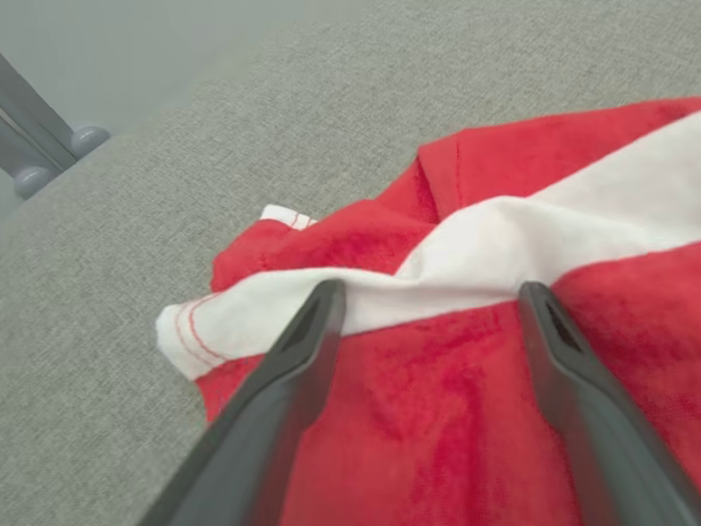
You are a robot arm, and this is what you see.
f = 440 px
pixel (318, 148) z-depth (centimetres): 20
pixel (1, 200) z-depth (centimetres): 50
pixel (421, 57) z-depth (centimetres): 22
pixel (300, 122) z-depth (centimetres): 21
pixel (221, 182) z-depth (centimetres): 20
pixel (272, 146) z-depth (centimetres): 21
